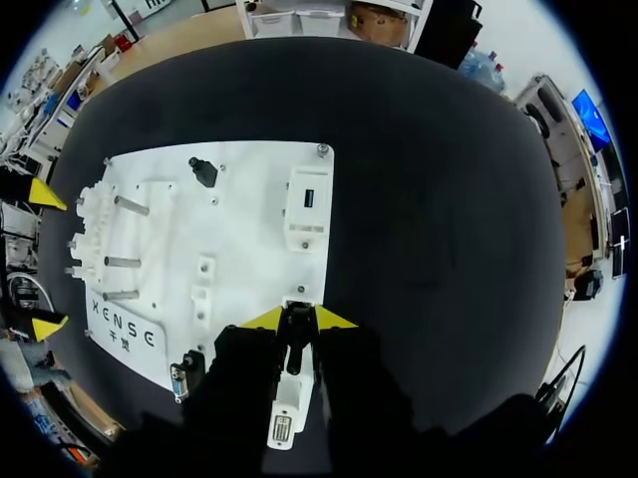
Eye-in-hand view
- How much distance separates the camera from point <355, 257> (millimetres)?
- 154 millimetres
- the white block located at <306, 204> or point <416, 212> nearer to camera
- the white block located at <306, 204>
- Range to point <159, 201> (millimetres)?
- 159 millimetres
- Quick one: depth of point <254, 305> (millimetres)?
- 143 millimetres
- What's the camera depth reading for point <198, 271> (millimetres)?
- 149 millimetres
